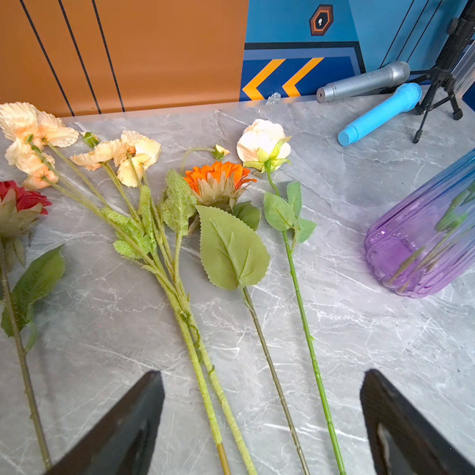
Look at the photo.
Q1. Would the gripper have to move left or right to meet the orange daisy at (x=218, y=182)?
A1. left

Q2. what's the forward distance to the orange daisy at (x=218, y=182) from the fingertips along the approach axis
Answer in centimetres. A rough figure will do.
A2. 22

